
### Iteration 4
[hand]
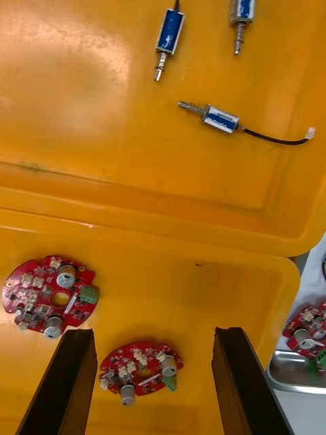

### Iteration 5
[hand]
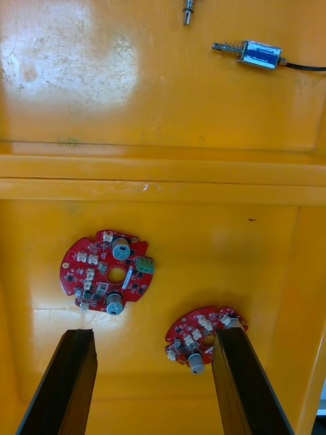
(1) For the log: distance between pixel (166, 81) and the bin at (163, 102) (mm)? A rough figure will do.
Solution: It's about 17 mm.
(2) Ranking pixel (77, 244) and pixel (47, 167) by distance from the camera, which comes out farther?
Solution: The farther one is pixel (77, 244).
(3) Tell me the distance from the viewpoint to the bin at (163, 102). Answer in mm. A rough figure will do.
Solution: Looks like 231 mm.
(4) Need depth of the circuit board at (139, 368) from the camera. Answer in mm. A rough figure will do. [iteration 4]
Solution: I'd say 296 mm.
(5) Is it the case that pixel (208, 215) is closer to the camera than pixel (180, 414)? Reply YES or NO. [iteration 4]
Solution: YES
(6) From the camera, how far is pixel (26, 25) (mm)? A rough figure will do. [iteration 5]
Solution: Looks like 208 mm.
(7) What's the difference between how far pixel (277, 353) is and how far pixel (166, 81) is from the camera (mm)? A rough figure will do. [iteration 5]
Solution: 81 mm more distance.
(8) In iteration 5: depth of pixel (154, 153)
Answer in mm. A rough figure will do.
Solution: 209 mm.
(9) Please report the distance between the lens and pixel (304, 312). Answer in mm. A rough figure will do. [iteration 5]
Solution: Close to 257 mm.
